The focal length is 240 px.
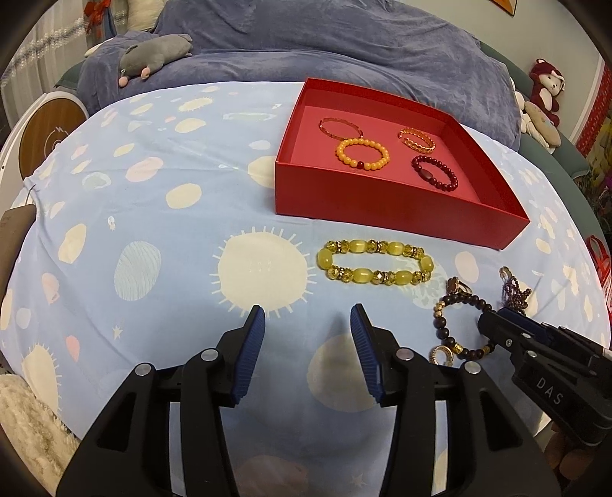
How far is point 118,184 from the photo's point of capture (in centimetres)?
18.8

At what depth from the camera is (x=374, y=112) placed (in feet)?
1.026

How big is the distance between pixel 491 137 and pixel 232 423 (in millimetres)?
1306

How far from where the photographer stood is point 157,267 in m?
0.144

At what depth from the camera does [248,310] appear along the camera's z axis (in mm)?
137

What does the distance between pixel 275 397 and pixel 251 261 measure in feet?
0.293

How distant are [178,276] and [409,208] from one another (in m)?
0.172

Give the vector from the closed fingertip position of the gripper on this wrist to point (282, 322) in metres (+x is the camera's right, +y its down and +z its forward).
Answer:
(-0.014, 0.010, 0.005)

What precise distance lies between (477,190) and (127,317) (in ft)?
1.245

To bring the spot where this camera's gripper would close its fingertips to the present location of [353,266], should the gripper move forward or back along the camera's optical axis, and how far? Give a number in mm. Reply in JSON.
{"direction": "forward", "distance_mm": 34}

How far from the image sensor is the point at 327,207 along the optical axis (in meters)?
0.171

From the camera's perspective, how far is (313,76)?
0.698 m

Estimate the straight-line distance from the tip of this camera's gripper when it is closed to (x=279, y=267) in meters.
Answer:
0.039

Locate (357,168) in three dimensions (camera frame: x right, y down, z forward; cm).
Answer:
(5.3, -8.3, 23.1)

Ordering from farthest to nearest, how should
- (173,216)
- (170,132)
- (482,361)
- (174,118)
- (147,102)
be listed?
1. (147,102)
2. (174,118)
3. (170,132)
4. (173,216)
5. (482,361)

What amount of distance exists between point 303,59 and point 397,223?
3.096 feet

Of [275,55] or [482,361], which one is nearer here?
[482,361]

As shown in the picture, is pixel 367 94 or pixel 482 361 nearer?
pixel 482 361

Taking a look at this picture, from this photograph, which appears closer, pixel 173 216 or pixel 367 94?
pixel 173 216

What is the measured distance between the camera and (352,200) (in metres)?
0.163

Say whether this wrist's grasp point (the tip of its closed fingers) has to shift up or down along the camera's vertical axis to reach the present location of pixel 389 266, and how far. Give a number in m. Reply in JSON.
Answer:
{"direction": "up", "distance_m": 0.022}

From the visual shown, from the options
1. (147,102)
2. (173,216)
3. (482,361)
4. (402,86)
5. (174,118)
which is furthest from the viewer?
(402,86)

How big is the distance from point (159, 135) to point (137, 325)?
0.845ft

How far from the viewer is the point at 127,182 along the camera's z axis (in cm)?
19.1

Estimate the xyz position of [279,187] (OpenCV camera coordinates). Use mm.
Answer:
(-18, -43, 159)

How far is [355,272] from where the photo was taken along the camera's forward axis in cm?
15.5

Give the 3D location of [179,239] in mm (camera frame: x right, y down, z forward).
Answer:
(-96, -7, 160)
